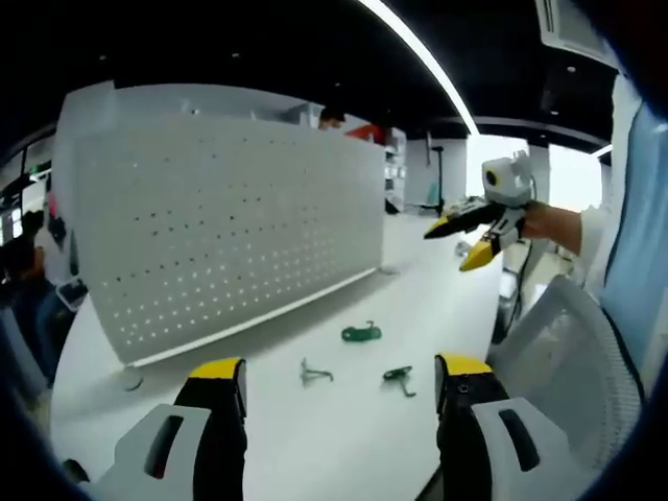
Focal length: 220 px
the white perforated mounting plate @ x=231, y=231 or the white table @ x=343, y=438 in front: the white table
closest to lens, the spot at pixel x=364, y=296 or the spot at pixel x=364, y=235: the spot at pixel x=364, y=296
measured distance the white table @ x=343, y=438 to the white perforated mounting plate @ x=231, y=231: 33 cm
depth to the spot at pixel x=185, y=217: 27 cm
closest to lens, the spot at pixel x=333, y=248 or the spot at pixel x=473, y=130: the spot at pixel x=333, y=248
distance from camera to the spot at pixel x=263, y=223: 37 cm
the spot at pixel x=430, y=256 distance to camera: 81 cm
